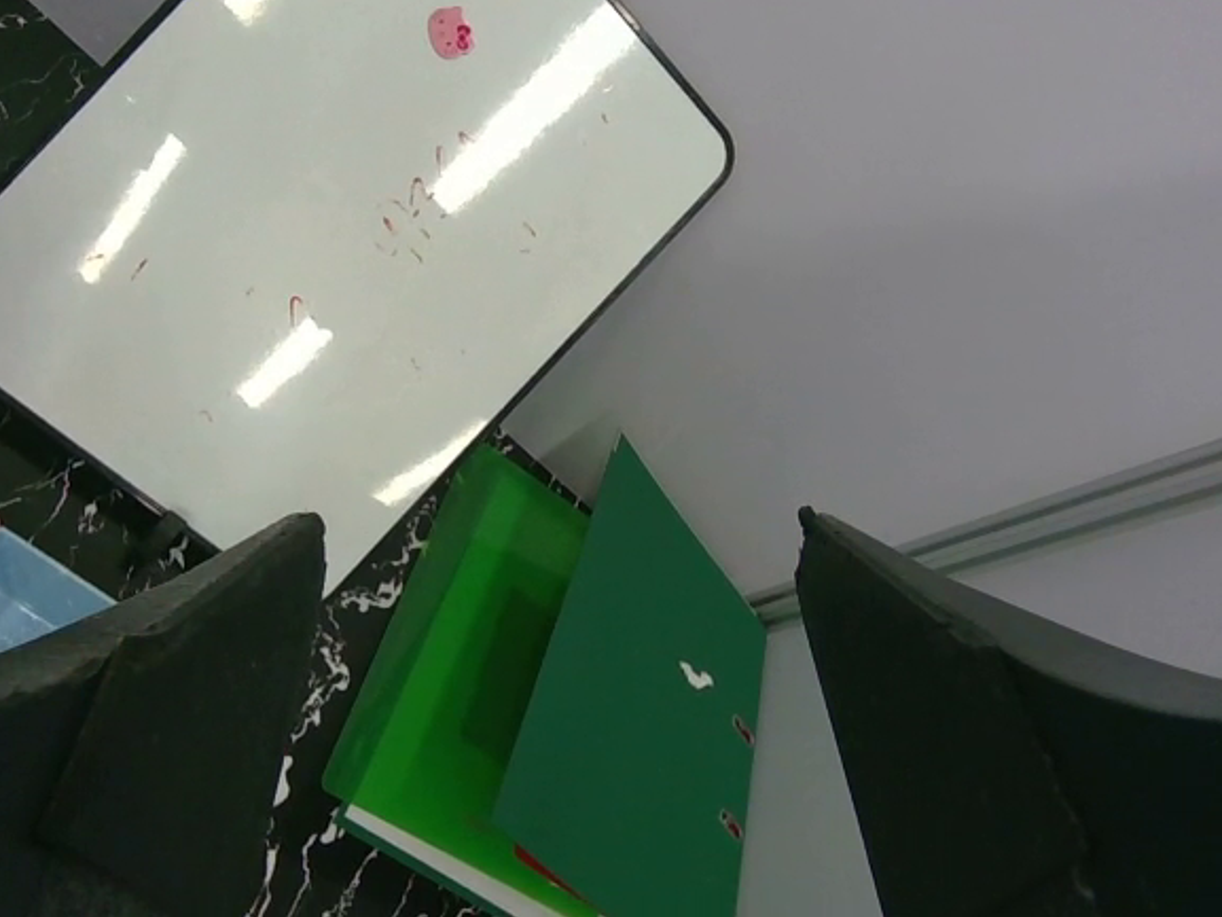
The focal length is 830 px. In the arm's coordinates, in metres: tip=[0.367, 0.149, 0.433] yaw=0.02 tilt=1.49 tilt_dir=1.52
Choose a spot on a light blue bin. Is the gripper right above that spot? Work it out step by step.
Light blue bin: at (7, 594)
Where the gripper would land: (11, 819)
Gap right in the picture ≈ -0.039 m
Gap up in the picture ≈ 0.107 m
Picture right, in the arm's axes = (cos(yaw), sin(yaw)) = (cos(0.02), sin(0.02)) = (1.000, 0.020)
Picture up, in the arm's axes = (-sin(yaw), cos(yaw)) = (-0.020, 1.000)
Move = gap right × picture right + gap up × picture up = -0.039 × (1.000, 0.020) + 0.107 × (-0.020, 1.000) = (-0.041, 0.106) m
Target = tip + move = (0.367, 0.149) + (-0.041, 0.106) = (0.326, 0.255) m
Distance to move = √((-0.041)² + 0.106²) = 0.114 m
Lined up (within 0.02 m)? 0.114 ≥ 0.02, so no
